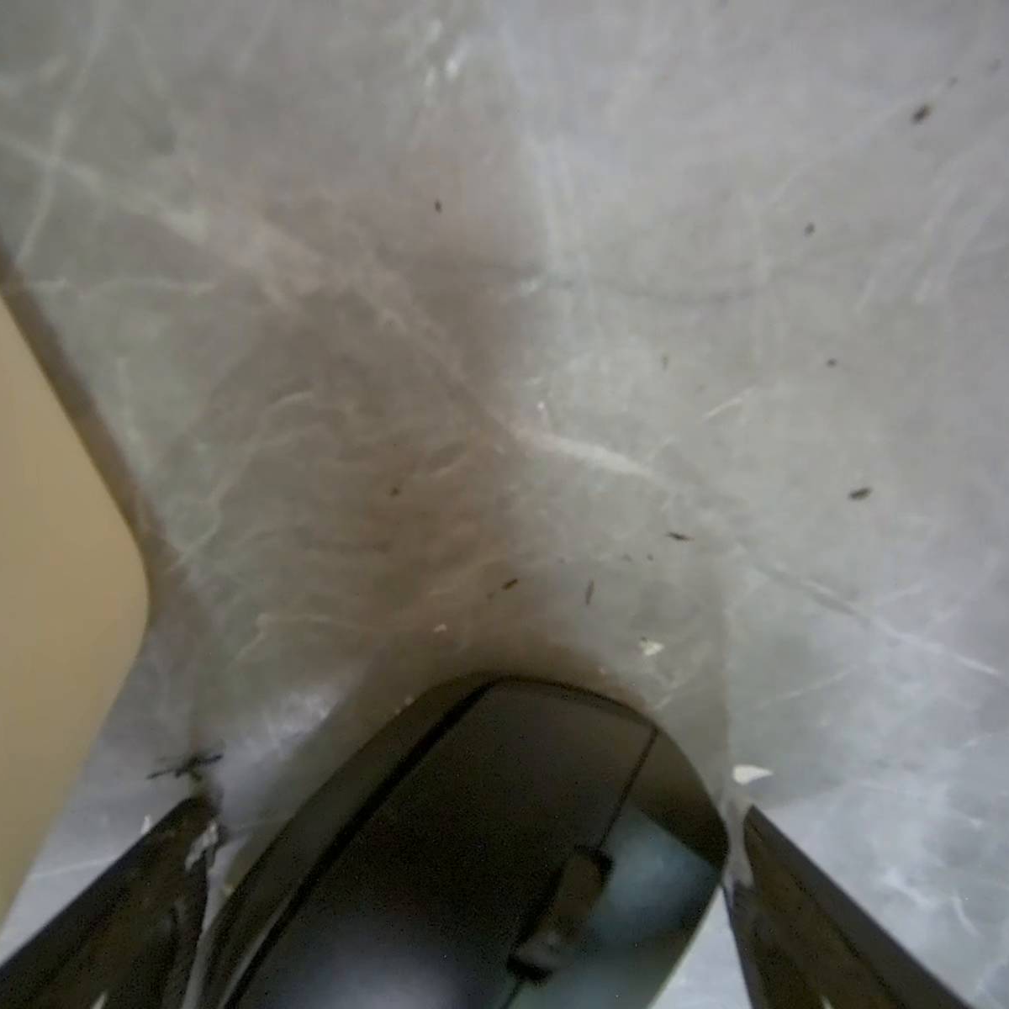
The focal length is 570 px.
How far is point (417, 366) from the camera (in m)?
0.07
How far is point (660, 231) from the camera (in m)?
0.07
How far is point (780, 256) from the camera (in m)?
0.07
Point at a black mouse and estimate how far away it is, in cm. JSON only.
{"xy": [499, 867], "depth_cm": 7.4}
